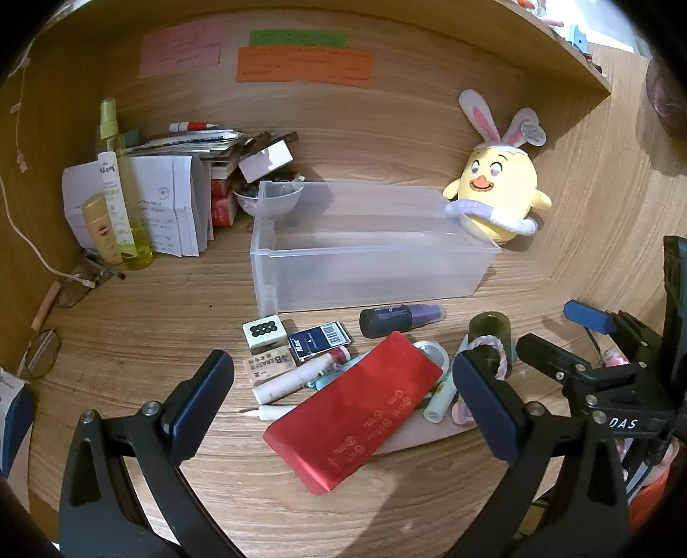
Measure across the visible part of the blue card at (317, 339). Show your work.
Real span: about 5.2 cm
Opposite edges: (291, 348), (346, 330)
Span in pixels = sqrt((346 - 291)^2 + (348 - 330)^2) = 58 px
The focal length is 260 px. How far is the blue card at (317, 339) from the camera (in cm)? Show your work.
Depth = focal length * real span / span in pixels = 260 * 5.2 / 58 = 23.3 cm
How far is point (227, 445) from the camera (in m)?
0.146
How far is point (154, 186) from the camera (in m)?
0.235
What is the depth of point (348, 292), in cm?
24.9
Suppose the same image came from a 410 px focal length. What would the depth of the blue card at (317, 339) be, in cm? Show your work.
Depth = focal length * real span / span in pixels = 410 * 5.2 / 58 = 36.8 cm
